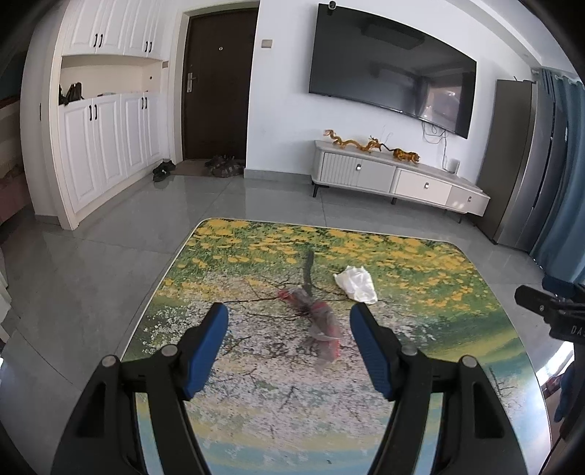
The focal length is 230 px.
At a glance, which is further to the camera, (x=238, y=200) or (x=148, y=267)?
(x=238, y=200)

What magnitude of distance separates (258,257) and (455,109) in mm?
2258

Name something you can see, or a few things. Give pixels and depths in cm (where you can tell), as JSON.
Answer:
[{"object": "wall-mounted screen", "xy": [391, 65], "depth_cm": 124.5}, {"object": "crumpled white tissue", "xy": [356, 284], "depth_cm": 30.4}, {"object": "white TV cabinet", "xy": [395, 179], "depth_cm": 159.9}, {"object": "dark door", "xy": [216, 84], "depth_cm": 194.4}, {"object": "table", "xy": [456, 292], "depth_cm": 31.3}, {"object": "grey fridge", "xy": [527, 164]}]

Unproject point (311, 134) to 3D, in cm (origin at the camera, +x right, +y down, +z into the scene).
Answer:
(18.6, -94.4, 172.0)

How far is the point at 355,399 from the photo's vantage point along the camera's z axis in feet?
0.584

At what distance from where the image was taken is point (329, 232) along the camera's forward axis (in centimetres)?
43.5

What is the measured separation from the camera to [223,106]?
2.090m

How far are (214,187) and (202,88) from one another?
4.583ft

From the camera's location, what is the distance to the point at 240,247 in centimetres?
36.8

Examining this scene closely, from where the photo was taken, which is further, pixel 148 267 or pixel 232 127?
pixel 232 127

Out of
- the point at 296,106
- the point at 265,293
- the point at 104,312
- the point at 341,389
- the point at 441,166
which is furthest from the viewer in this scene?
the point at 441,166

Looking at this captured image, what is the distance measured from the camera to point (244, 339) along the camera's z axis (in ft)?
0.753

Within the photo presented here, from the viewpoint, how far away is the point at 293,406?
6.75 inches

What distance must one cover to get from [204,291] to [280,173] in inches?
71.45

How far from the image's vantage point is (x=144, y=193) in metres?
1.644

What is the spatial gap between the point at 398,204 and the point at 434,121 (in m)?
0.889

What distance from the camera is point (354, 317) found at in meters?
0.102

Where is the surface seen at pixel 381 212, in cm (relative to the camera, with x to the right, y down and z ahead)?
(72.3, -26.7, 165.9)
